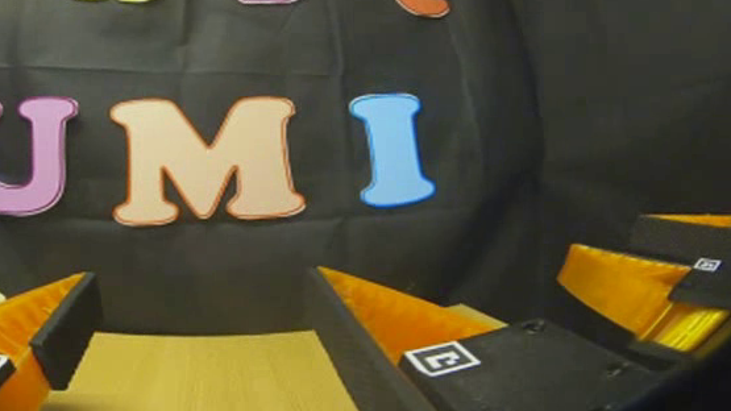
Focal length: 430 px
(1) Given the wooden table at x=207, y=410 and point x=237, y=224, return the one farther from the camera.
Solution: point x=237, y=224
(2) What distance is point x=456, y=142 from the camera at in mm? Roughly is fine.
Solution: 783 mm
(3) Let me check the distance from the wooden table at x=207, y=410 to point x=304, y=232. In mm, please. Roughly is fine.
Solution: 387 mm
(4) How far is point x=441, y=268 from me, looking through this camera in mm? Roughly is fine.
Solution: 793 mm
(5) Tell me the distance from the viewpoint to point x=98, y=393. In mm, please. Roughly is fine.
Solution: 508 mm
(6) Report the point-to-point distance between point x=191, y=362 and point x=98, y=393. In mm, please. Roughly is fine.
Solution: 190 mm
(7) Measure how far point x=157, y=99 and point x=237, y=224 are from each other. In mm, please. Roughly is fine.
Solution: 293 mm
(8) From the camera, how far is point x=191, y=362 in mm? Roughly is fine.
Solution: 673 mm
